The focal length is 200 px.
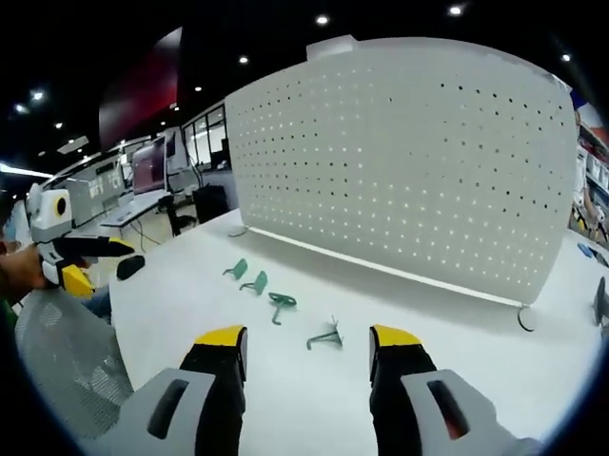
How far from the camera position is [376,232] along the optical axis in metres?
0.319

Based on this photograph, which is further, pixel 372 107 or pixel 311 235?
pixel 311 235

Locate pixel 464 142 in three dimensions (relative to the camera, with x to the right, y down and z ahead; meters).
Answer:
(0.201, -0.120, 0.177)

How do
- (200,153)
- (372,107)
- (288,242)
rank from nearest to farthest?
1. (372,107)
2. (288,242)
3. (200,153)

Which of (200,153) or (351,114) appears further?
(200,153)

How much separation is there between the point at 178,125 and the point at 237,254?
6.750 metres

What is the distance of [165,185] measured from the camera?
0.612 metres

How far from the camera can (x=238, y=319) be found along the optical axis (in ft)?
0.855

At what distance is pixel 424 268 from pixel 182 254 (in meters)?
0.538

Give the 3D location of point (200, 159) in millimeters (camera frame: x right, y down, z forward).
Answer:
(-3196, -2274, 5062)

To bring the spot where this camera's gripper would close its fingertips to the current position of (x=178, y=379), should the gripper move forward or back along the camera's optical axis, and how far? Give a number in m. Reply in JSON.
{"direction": "back", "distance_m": 0.079}

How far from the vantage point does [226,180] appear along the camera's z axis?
7.759 feet

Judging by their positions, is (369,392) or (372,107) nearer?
(369,392)

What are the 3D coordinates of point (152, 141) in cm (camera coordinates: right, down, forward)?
(-65.2, -39.8, 58.7)

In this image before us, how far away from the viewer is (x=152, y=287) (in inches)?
12.67

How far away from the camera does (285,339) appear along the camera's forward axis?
22.9 centimetres

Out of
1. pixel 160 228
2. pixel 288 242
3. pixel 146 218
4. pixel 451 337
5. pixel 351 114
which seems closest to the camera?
pixel 451 337

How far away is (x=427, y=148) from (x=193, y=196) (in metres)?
2.839

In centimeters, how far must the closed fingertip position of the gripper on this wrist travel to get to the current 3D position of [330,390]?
11.3

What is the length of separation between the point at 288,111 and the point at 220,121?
5237 mm

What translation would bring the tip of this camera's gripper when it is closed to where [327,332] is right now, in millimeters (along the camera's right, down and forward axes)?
(15, 69, 109)

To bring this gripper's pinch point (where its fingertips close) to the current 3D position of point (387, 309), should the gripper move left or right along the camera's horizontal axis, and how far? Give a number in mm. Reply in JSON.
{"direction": "right", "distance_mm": 103}

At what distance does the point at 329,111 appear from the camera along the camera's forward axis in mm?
274

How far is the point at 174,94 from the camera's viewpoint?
16.18 inches

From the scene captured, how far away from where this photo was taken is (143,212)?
1.714ft

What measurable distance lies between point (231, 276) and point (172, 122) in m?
6.492

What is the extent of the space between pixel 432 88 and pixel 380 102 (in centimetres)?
8.1
